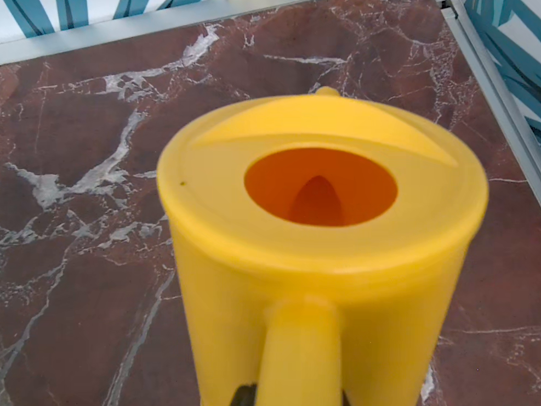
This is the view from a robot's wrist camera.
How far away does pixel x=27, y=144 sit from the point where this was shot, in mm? Approximately 250 mm.
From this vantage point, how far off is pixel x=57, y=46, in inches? I'd estimate 11 in.
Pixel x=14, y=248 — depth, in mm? It's roughly 229 mm from the lens.
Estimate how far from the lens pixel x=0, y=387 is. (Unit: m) I'd estimate 0.21 m.
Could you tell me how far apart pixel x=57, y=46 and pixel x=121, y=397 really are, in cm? Roughly 24 cm in a straight line.
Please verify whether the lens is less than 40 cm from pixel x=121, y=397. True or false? true
